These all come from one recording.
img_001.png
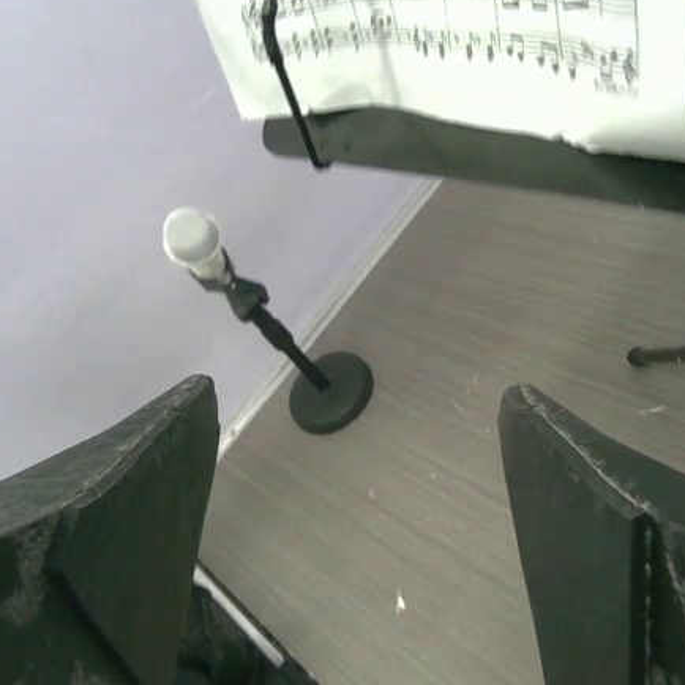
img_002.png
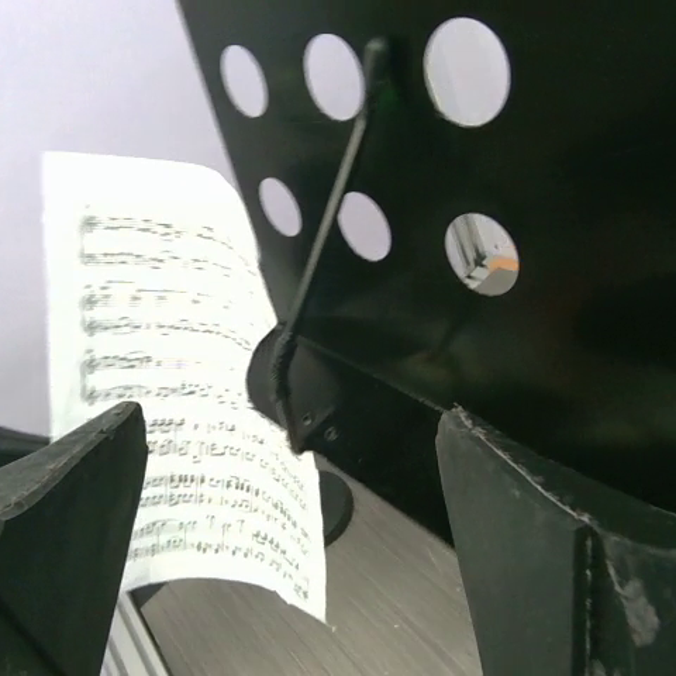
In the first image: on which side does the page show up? Right
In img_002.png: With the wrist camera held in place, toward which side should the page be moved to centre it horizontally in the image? Right
